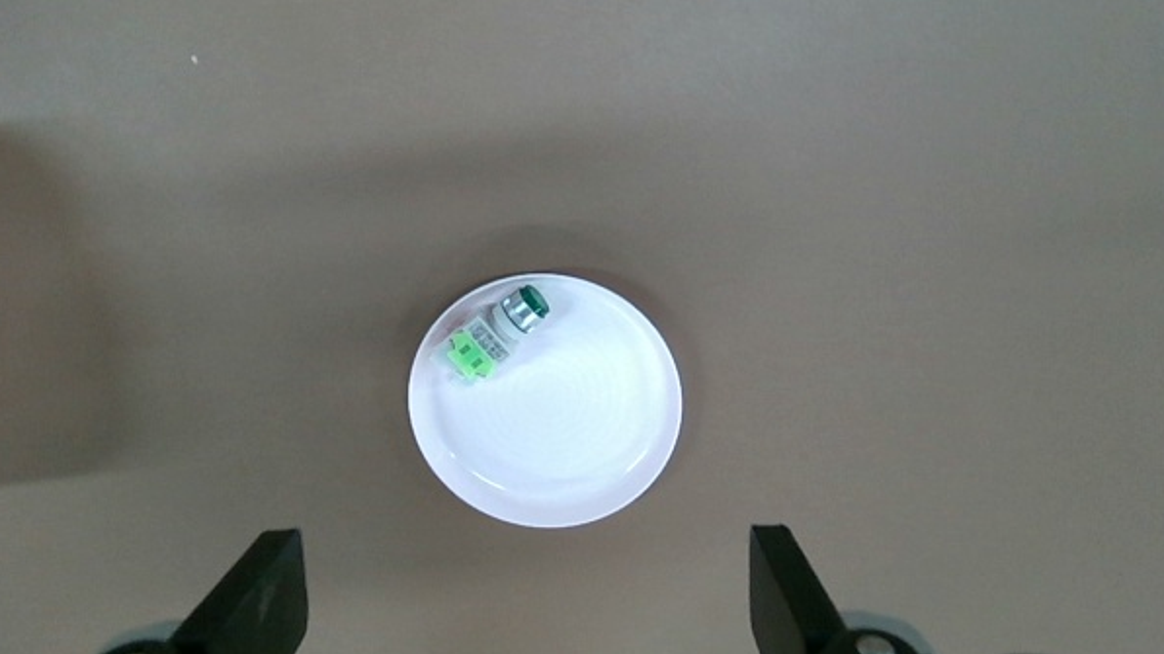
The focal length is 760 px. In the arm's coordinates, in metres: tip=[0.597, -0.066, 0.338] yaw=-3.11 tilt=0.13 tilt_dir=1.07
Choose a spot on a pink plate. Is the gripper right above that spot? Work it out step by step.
Pink plate: at (573, 449)
Spot straight below the gripper: (589, 239)
Offset right in the picture: about -0.013 m
Offset up in the picture: about -0.149 m
Picture right, in the arm's axes = (cos(yaw), sin(yaw)) = (cos(-3.11), sin(-3.11)) = (-1.000, -0.032)
Picture up, in the arm's axes = (-sin(yaw), cos(yaw)) = (0.032, -1.000)
Move = offset right * picture right + offset up * picture up = -0.013 * (-1.000, -0.032) + (-0.149) * (0.032, -1.000) = (0.008, 0.149) m
Goal = tip + move = (0.597, -0.066) + (0.008, 0.149) = (0.605, 0.083) m
Distance to move = sqrt(0.008^2 + 0.149^2) = 0.149 m
Lined up (within 0.02 m)? 0.149 >= 0.02, so no
